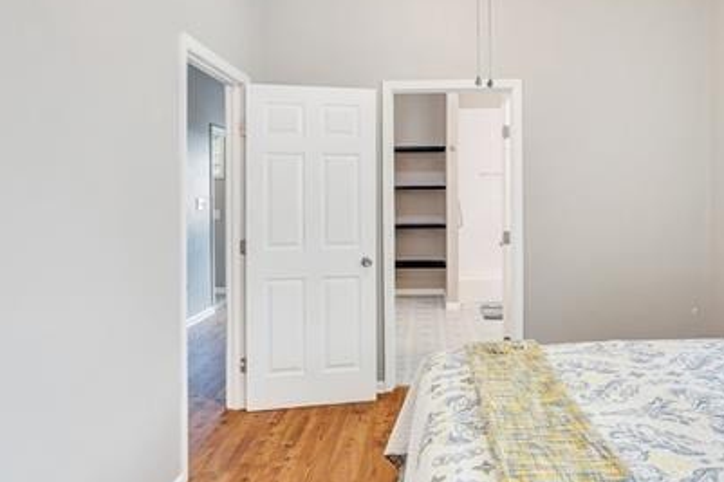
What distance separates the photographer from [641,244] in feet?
10.1

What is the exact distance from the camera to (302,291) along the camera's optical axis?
3110 mm

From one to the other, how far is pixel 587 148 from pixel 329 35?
6.47 feet

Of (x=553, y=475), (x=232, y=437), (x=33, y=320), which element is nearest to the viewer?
(x=553, y=475)

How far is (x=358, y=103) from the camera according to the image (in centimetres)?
301

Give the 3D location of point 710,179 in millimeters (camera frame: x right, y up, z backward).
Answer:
(2415, 425, -2949)

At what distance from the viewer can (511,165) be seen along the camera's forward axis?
3.13m

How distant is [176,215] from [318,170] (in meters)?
1.02

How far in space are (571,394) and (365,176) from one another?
190 cm

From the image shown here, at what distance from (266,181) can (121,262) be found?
4.08ft

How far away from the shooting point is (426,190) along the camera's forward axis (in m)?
6.07

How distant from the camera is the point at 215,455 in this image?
8.71 ft

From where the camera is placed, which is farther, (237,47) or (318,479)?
(237,47)

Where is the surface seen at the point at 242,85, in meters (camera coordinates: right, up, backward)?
(-0.73, 0.98, -2.94)

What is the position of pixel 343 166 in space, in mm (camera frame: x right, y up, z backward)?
(-102, 497, -3049)

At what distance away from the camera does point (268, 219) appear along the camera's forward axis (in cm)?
303

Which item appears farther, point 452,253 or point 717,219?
point 452,253

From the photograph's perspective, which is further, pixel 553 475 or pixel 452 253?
pixel 452 253

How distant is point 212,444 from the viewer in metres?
2.77

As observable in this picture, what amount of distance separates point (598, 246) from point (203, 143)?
13.5ft

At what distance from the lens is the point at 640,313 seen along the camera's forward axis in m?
3.13

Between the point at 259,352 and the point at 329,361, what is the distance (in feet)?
1.45

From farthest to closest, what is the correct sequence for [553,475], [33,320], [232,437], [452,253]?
1. [452,253]
2. [232,437]
3. [33,320]
4. [553,475]
